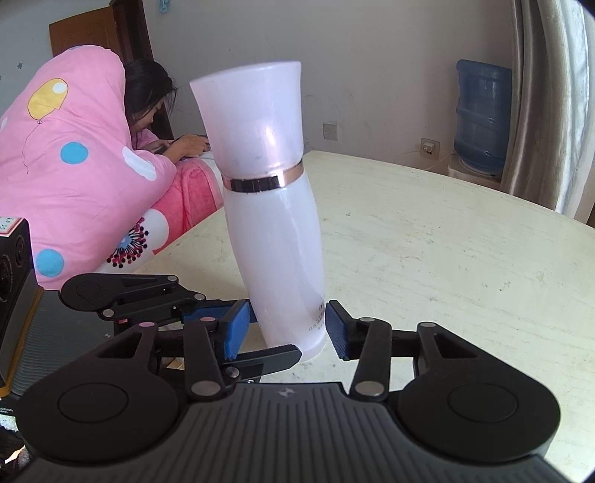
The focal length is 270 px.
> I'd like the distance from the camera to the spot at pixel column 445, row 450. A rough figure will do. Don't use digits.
three centimetres
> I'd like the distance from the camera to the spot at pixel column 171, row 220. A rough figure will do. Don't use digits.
sixty-four centimetres
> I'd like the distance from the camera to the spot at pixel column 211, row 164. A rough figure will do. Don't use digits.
seventy-three centimetres
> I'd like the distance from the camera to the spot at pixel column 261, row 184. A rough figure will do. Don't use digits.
nine centimetres
